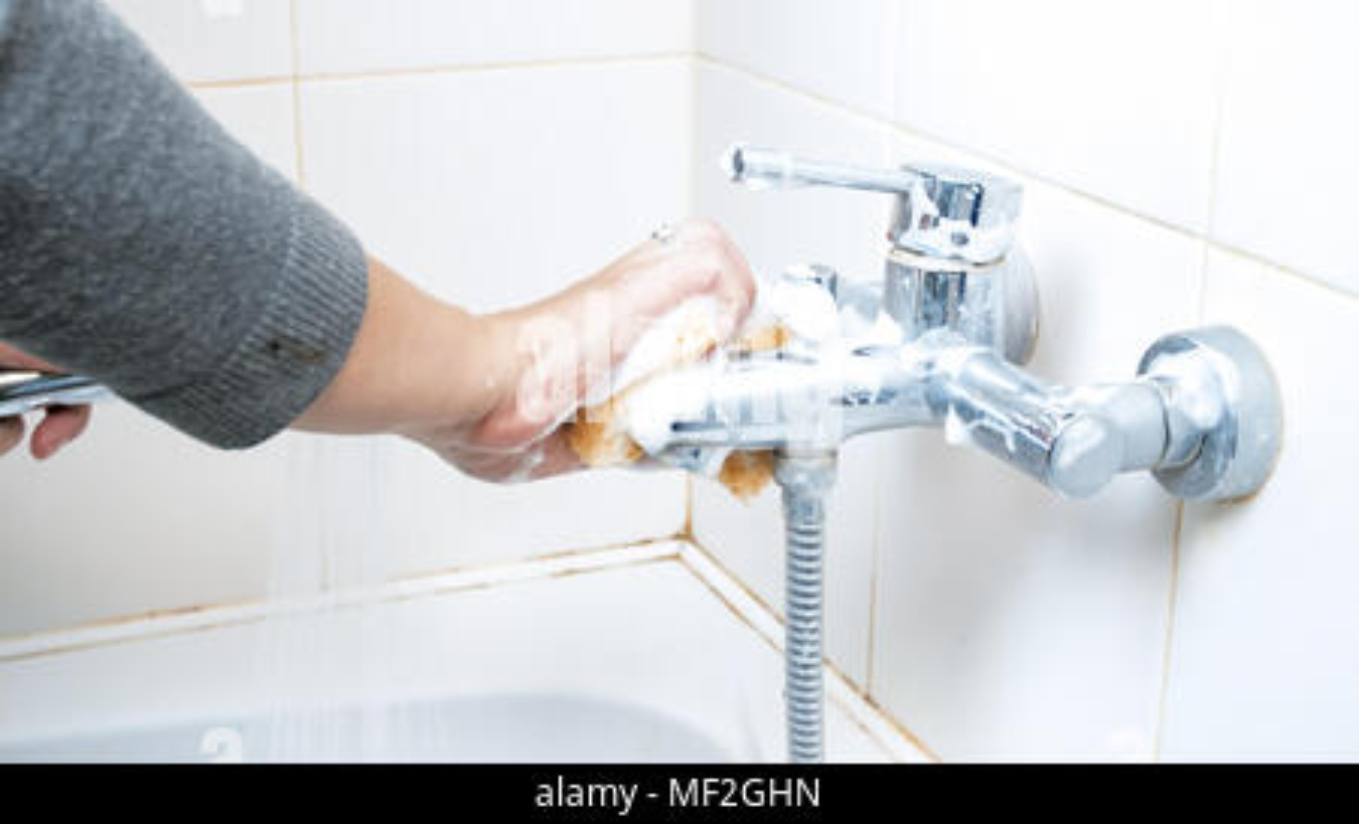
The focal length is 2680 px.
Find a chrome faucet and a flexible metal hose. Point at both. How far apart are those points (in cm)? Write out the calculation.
Chrome faucet: at (946, 381), depth: about 96.8 cm
Flexible metal hose: at (804, 602), depth: about 105.4 cm
Gap in the image plane: about 9.8 cm
Depth gap = 105.4 - 96.8 = 8.6 cm
Straight-line distance = sqrt(gap in the image plane^2 + depth gap^2) = sqrt(9.8^2 + 8.6^2) = 13.0 cm
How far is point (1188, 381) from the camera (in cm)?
92.1
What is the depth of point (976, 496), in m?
1.086
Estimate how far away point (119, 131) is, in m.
0.827
